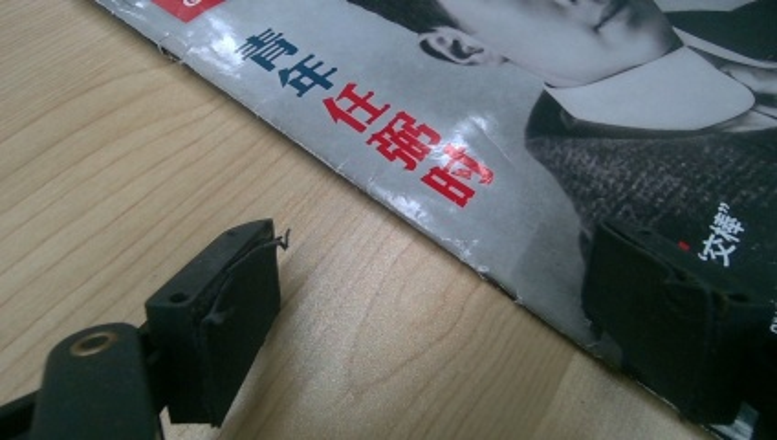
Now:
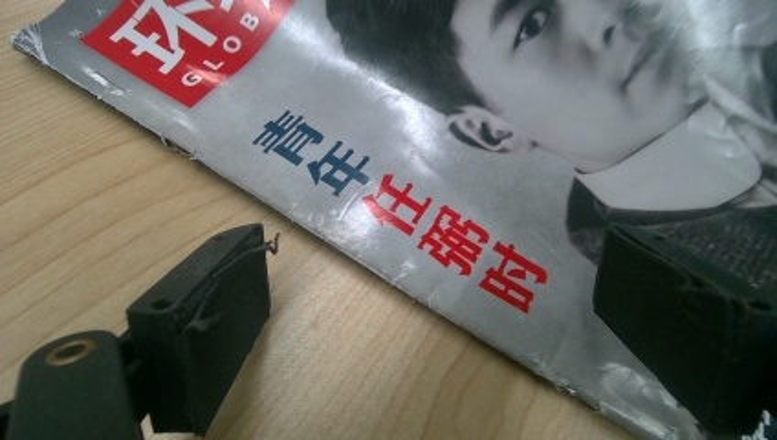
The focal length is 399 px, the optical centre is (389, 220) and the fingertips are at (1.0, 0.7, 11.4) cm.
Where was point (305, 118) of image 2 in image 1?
[284, 34]
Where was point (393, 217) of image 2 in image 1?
[348, 117]
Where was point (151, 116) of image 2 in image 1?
[151, 28]
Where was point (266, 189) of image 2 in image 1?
[238, 88]
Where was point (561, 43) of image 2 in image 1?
out of view
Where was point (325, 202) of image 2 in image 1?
[288, 101]
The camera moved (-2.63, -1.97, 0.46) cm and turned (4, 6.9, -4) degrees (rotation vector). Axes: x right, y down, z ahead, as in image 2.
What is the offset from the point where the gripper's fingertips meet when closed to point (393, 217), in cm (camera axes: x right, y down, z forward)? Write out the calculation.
In image 1: (348, 117)
Lens distortion: small
With the camera's turn undone = (348, 117) rotated by (-4, -6.9, 4) degrees = (306, 140)
Parallax in x = 306 - 393 = -87 px
Pixels from centre = 306 - 389 = -83 px
Depth = (focal length × move right - pixels from centre × move ahead) / parallax = (399 × (-2.63) - (-83) × 0.46) / (-87) = (-1049.37 - (-38.18)) / (-87) = -1011.19 / (-87) = 11.6 cm
Right of the camera = (x - centre x) × depth / focal length = (393 - 389) × 11.6 / 399 = 0.1 cm
Down from the camera = (y - centre y) × depth / focal length = (217 - 220) × 11.6 / 399 = -0.1 cm
Offset = (right, down, depth) - fingertips = (0.1, -0.1, 11.6) - (1.0, 0.7, 11.4) = (-0.9, -0.8, 0.2) cm
Is that point where the fingertips would close? yes
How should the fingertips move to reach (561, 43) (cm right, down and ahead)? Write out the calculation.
In image 1: out of view, so can't triangulate
Depth by eye ≈ 14.9 cm
Right of the camera = (x - centre x) × depth / focal length = (561 - 389) × 14.9 / 399 = 6.4 cm
Down from the camera = (y - centre y) × depth / focal length = (43 - 220) × 14.9 / 399 = -6.6 cm
Offset = (right, down, depth) - fingertips = (6.4, -6.6, 14.9) - (1.0, 0.7, 11.4) = (5.4, -7.3, 3.5) cm
Is that point where the fingertips would close? no
